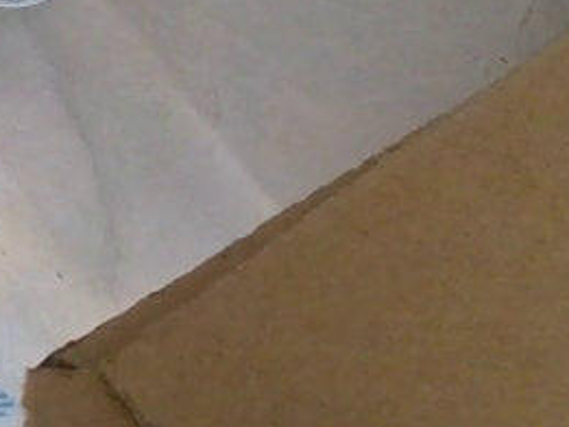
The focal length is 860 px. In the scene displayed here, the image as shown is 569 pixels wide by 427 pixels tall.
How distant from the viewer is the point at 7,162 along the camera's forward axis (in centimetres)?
38.5

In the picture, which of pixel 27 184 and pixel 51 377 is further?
pixel 27 184

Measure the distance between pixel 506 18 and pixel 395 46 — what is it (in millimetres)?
32

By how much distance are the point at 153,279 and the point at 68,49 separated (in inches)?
4.85

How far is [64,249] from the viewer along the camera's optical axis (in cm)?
41.8

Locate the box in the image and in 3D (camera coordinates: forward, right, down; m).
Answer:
(456, 362), at (0.088, 0.018, 0.015)

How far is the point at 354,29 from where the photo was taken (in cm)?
21.6

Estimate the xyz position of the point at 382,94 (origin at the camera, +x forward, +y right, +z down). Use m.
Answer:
(0.226, 0.025, -0.031)

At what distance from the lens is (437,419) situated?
8.4 cm

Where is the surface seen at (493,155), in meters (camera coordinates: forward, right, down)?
(0.103, 0.025, -0.007)

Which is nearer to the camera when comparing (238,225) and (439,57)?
(439,57)

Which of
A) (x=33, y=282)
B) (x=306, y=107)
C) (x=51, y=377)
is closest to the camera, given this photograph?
(x=51, y=377)

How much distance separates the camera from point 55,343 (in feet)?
1.736

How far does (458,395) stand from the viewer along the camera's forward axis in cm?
8.6

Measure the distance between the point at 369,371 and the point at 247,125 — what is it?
0.616ft

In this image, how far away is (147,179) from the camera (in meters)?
0.325

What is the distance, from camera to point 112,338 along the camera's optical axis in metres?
0.086
